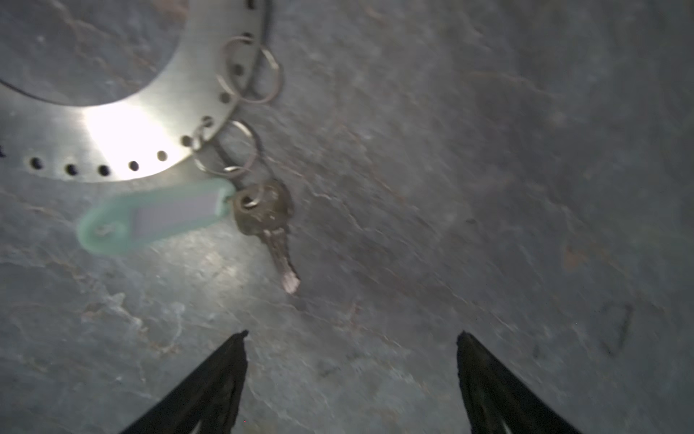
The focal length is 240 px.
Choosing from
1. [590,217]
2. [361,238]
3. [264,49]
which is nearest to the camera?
[264,49]

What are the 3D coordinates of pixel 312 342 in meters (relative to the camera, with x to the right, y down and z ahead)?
(-0.021, 0.068, 0.133)

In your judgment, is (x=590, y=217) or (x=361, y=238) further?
(x=590, y=217)

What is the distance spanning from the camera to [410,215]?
0.126 metres

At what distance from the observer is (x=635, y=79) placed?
0.131 m

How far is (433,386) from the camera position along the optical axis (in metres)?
0.156

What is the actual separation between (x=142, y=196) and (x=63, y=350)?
8.0 centimetres

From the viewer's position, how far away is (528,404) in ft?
0.200

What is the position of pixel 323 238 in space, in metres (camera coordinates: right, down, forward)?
(-0.013, 0.014, 0.121)

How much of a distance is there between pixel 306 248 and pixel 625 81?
18.8 centimetres

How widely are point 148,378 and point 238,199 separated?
0.098 m

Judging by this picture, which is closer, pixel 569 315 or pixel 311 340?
pixel 311 340

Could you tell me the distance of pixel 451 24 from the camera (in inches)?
4.29

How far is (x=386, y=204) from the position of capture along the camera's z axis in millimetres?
123

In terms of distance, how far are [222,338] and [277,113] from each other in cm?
10.7

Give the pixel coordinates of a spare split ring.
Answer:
(250, 69)

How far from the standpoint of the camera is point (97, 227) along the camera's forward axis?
0.102m

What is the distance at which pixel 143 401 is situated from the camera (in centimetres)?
12.4
